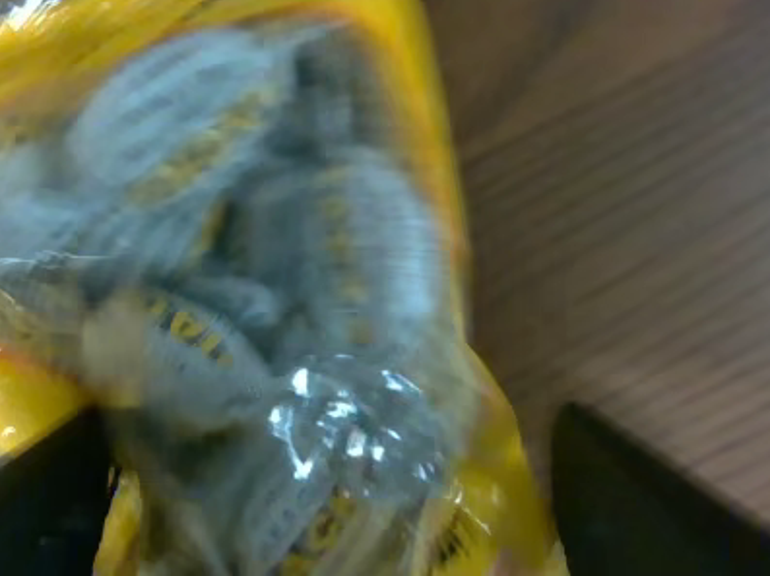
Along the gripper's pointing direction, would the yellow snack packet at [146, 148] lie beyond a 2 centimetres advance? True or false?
False.

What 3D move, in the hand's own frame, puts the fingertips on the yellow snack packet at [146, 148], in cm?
Left: 2.3 centimetres / up: 4.5 centimetres / forward: 0.9 centimetres.

